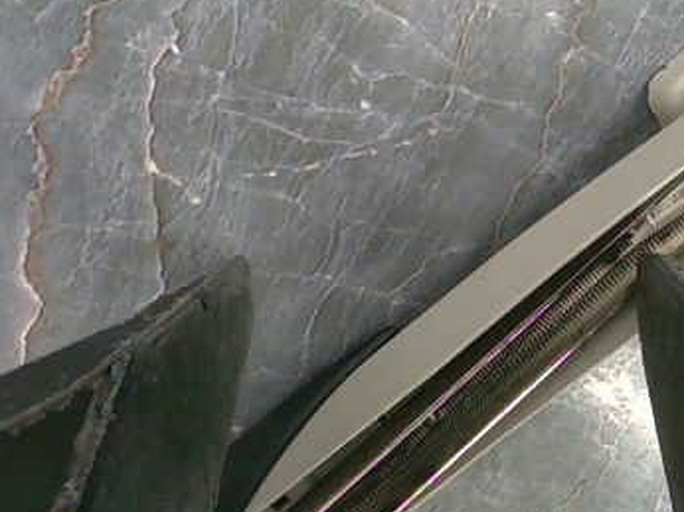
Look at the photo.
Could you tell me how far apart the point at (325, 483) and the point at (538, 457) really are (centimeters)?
Close to 6.7 centimeters.

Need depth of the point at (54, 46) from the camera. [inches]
5.4 inches, roughly.

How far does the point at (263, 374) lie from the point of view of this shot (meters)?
Roughly 0.169 meters.

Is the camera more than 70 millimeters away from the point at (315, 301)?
Yes

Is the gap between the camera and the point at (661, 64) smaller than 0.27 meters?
Yes

